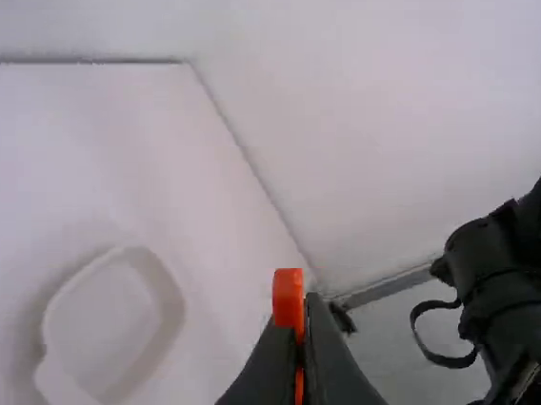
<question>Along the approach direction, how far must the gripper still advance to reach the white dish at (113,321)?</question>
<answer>25.3 cm</answer>
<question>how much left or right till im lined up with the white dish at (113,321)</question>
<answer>left: 22.3 cm</answer>
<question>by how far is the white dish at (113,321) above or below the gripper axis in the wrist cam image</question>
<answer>down: 27.6 cm</answer>
